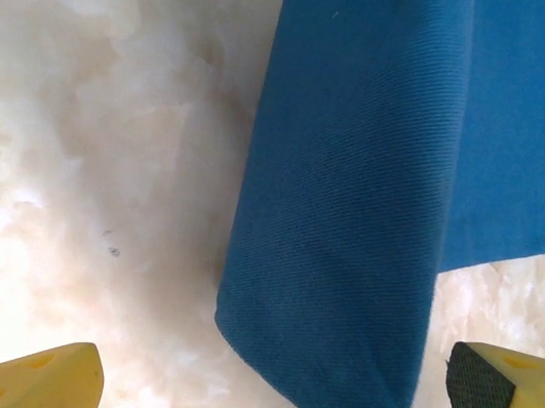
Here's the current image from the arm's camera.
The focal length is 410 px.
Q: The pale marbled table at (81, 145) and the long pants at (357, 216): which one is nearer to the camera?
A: long pants
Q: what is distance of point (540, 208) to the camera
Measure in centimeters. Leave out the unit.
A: 35.1
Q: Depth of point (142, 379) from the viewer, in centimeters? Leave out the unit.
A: 19.9
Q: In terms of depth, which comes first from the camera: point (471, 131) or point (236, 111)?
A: point (236, 111)
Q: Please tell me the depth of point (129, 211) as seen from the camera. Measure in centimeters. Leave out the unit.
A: 19.2
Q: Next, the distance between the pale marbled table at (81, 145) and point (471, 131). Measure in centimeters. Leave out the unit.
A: 25.9
